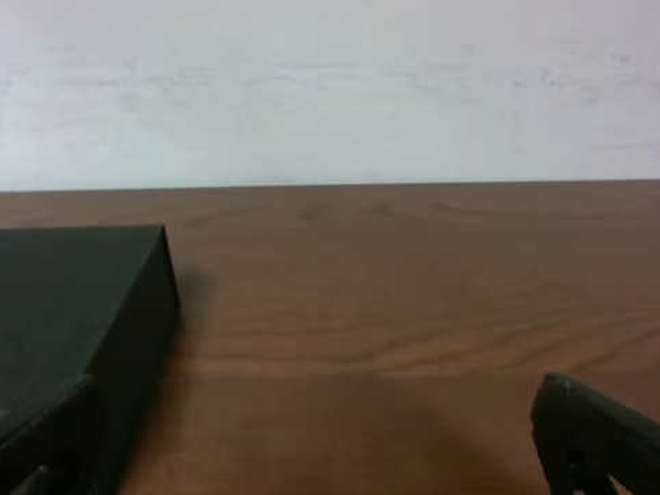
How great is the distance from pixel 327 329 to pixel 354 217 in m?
0.203

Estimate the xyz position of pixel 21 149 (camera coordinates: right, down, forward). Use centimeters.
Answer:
(-41.7, -13.3, 58.3)

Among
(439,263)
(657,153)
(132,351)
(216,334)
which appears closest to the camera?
(132,351)

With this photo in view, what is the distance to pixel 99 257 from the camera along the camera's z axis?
1.011 feet

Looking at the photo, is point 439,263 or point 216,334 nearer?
point 216,334

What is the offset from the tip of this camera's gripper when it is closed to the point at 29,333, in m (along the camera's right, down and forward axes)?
(-0.164, 0.014, 0.146)

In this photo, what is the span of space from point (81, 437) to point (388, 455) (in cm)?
22.1

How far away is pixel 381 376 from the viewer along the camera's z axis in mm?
326

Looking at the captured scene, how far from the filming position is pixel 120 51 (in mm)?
527

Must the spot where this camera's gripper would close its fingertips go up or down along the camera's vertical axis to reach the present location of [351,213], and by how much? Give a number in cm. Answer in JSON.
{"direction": "up", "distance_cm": 7.5}

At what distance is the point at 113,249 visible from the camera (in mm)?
317

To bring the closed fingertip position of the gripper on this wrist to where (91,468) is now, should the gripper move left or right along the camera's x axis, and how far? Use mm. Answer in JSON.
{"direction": "left", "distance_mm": 46}

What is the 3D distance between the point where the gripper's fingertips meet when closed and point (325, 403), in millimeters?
220

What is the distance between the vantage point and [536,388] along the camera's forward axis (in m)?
0.317

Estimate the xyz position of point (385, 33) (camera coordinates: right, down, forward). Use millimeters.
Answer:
(66, -256, 533)

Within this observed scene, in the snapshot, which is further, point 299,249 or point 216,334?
point 299,249

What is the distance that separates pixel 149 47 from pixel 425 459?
0.527 metres

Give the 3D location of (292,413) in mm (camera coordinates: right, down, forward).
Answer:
(-25, 110, 296)

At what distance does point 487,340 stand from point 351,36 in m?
0.383

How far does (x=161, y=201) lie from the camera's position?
0.575 meters

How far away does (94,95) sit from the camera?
1.809 feet

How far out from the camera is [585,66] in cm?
56.7

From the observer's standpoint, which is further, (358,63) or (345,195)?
(345,195)

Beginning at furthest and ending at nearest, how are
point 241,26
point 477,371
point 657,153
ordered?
point 657,153 > point 241,26 > point 477,371

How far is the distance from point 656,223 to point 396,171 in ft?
1.035

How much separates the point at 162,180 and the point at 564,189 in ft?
1.816

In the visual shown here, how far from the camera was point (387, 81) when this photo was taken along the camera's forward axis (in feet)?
1.844
